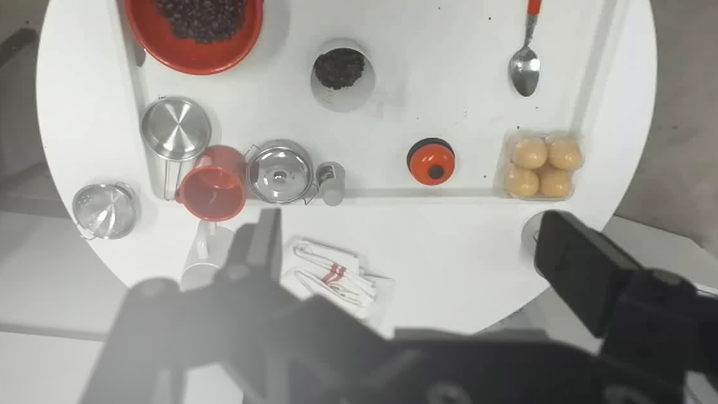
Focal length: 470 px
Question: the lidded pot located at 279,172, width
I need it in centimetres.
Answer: 10.0 cm

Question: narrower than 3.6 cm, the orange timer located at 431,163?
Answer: no

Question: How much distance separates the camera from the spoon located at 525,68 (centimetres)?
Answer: 63.8 cm

